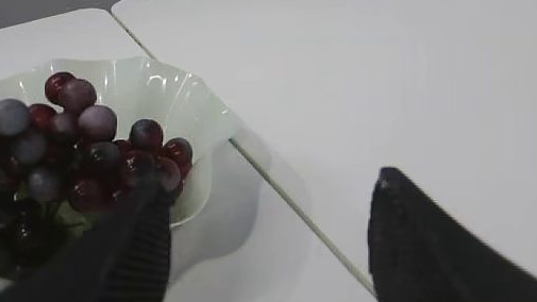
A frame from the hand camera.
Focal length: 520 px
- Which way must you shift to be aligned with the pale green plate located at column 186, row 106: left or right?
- Left.
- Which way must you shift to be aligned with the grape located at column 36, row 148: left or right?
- Left.
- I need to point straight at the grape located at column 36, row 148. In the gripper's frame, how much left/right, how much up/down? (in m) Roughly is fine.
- 0.12 meters left, 0.07 meters down.
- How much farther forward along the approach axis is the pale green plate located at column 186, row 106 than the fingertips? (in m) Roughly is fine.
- 0.24 meters.
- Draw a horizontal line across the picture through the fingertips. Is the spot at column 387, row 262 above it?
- No.
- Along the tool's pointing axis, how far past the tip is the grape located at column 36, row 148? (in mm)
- 133 millimeters.
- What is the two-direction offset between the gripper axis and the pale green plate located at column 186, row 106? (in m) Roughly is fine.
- 0.05 meters left, 0.10 meters down.
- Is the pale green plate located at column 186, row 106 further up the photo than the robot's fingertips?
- Yes.
